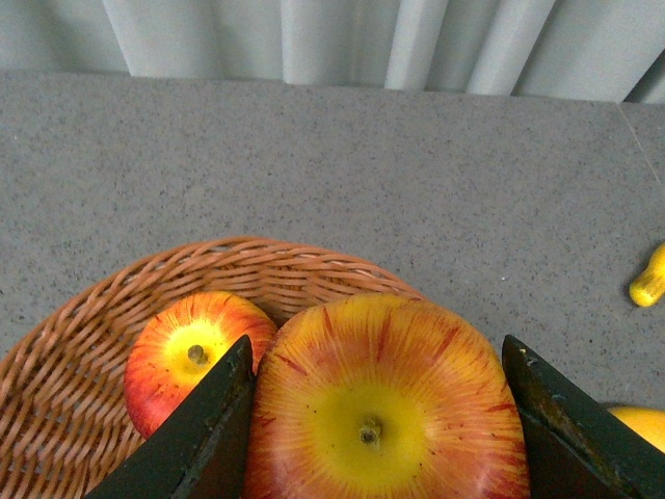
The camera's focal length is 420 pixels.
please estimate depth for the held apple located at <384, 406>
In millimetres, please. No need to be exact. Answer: 81
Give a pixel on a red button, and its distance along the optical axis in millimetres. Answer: Not in view
